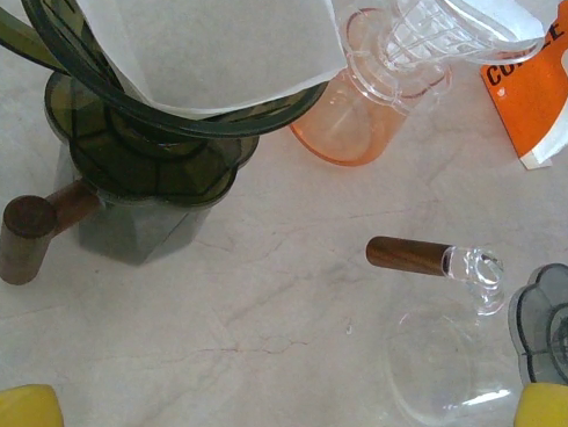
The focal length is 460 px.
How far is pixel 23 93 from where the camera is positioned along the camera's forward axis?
294 mm

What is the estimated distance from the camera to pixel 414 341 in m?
0.35

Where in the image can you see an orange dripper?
(366, 108)

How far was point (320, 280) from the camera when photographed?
33.5 centimetres

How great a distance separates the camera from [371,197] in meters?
0.39

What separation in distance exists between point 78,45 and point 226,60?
2.68 inches

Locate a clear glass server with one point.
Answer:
[448, 357]

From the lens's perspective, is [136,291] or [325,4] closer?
[325,4]

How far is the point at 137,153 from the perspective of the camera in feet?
0.67

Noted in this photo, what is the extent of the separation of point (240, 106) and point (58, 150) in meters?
0.20

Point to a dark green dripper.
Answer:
[140, 131]

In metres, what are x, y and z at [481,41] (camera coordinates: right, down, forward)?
(0.104, -0.090, 0.242)

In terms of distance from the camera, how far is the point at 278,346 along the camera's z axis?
0.30m

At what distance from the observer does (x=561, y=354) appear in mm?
240

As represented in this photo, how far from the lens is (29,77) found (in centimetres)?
30.0

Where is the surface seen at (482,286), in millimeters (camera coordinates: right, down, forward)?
(116, 42, 263)

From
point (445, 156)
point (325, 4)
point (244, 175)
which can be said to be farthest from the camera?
point (445, 156)

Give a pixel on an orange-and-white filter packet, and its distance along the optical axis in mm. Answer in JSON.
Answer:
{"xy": [546, 85], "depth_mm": 460}

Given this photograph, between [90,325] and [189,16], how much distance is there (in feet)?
0.58

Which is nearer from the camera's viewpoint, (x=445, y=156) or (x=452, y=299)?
(x=452, y=299)

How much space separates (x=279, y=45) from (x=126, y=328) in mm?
185
